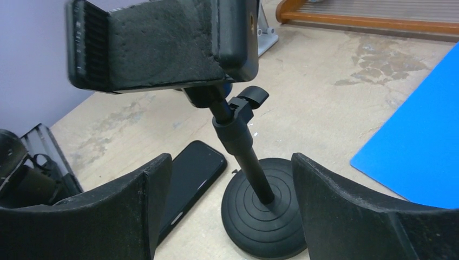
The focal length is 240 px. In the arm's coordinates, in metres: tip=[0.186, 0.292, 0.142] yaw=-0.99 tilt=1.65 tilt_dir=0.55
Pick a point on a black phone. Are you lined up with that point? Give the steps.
Black phone: at (200, 162)
Where the gripper would land, going straight down: (231, 157)
Gap right in the image ≈ -0.091 m
Gap up in the image ≈ 0.103 m (measured in the arm's xy plane; from this camera angle, the point appears below the landing spot)
Image right, in the arm's axes = (cos(yaw), sin(yaw)) = (cos(-0.99), sin(-0.99)) = (0.549, -0.836)
Image up, in the arm's axes = (-sin(yaw), cos(yaw)) = (0.836, 0.549)
Move = gap right × image right + gap up × image up = -0.091 × (0.549, -0.836) + 0.103 × (0.836, 0.549) = (0.036, 0.133) m
Target = tip + move = (0.186, 0.292) + (0.036, 0.133) = (0.222, 0.425) m
Length of the move = √(0.036² + 0.133²) = 0.138 m
Lined up (within 0.02 m)? 0.138 ≥ 0.02, so no
